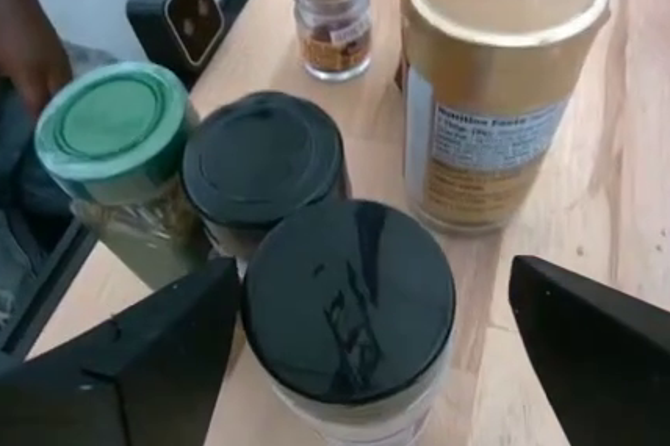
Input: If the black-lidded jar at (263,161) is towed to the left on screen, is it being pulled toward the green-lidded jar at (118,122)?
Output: Yes
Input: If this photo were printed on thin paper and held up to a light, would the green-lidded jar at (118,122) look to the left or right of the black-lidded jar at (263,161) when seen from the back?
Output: Right
